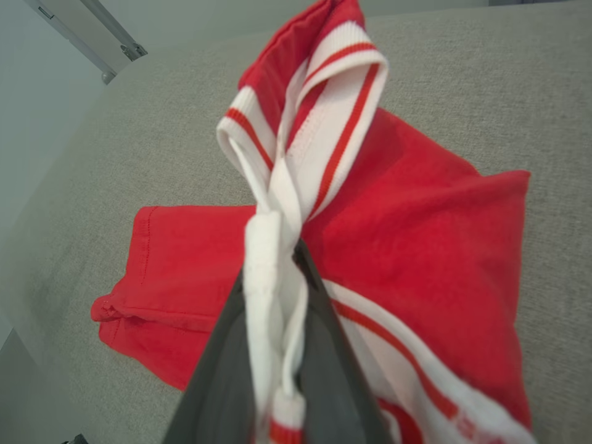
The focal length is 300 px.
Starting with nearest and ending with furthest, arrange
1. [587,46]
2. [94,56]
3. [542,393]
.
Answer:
1. [542,393]
2. [587,46]
3. [94,56]

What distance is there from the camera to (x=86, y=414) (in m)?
0.217

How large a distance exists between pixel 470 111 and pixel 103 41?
3.102 feet

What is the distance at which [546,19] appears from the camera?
196 mm

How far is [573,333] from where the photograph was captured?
5.27 inches

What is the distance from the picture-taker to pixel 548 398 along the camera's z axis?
0.129 m

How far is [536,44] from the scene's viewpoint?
0.190 m

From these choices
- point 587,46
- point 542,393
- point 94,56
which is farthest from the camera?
point 94,56

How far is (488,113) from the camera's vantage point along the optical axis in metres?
0.183

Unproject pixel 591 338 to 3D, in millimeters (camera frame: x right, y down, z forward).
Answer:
(122, 48, 131)

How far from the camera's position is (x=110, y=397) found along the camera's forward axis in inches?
8.38

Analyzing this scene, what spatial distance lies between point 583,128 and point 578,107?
0.045ft

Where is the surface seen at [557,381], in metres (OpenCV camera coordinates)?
(0.107, 0.065, 0.130)

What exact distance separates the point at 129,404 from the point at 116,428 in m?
0.020

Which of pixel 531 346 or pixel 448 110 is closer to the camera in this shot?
pixel 531 346

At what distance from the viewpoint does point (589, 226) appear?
0.145m

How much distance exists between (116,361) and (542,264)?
27.6cm

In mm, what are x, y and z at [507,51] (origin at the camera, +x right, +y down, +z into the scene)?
(130, -105, 195)

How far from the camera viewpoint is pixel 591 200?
14.9 cm

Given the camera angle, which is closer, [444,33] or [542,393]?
[542,393]

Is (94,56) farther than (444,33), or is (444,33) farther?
(94,56)

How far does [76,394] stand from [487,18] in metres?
0.414
